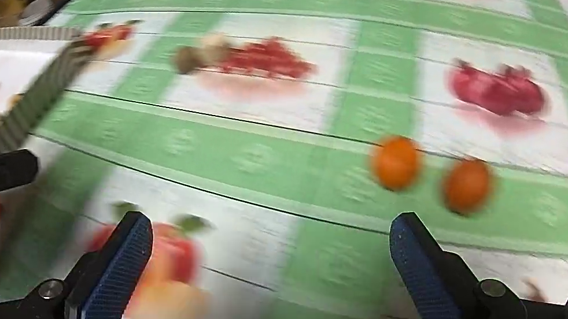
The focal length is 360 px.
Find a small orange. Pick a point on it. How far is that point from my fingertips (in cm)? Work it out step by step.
Where the fingertips would meet: at (272, 218), depth ~ 12.9 cm
Small orange: at (396, 156), depth ~ 18.5 cm
Forward = object depth - fingertip depth = 18.5 - 12.9 = 5.6 cm
Right of the fingertips ~ 6.8 cm
Down from the fingertips ~ -1.7 cm
Total distance = sqrt(forward**2 + right**2 + down**2) = sqrt(5.6**2 + 6.8**2 + (-1.7)**2) = 9.0 cm
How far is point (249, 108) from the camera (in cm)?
26.0
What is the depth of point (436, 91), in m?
0.244
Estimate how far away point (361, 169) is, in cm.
21.0
